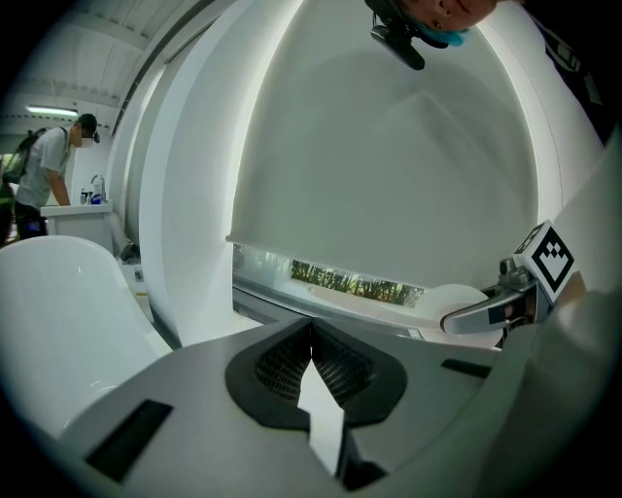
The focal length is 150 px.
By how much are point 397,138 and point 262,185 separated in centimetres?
30.4

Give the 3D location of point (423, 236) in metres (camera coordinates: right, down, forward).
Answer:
(0.207, -0.020, 0.233)

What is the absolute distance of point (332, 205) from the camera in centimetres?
28.1

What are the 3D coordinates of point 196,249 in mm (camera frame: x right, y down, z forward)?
(-288, 5, 317)

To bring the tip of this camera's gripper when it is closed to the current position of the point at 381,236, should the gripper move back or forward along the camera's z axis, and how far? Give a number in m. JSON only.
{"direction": "forward", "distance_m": 0.150}

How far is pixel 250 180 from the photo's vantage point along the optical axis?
1.100 feet

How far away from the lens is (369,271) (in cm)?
27.6

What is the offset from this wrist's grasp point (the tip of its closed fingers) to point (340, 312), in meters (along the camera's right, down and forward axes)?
(0.119, 0.227, 0.484)

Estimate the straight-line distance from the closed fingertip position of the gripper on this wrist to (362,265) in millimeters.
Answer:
195

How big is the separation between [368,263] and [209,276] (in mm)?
418

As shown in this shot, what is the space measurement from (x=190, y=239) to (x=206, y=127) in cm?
26.9

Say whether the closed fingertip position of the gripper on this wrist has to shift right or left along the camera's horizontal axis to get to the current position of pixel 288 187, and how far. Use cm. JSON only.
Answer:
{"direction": "left", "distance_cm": 5.8}

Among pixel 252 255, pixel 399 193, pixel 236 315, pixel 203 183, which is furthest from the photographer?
pixel 252 255

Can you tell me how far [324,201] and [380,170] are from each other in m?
0.123

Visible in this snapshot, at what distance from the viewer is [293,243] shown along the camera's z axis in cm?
32.1

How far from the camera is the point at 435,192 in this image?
21.1 centimetres

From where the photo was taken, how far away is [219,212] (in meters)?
0.351

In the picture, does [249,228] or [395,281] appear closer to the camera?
[395,281]

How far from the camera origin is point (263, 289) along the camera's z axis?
26.76 inches

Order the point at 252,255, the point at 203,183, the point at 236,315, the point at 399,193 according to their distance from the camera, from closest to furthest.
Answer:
the point at 399,193
the point at 203,183
the point at 236,315
the point at 252,255

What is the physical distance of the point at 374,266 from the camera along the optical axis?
272 mm

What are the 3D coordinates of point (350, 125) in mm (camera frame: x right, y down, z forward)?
(78, -243, 239)

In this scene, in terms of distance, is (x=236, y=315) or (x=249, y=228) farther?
(x=236, y=315)

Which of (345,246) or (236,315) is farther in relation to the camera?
(236,315)

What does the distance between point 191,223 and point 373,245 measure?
0.406m

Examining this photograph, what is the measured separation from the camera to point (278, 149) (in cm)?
29.7

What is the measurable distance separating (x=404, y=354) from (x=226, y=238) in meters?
0.444
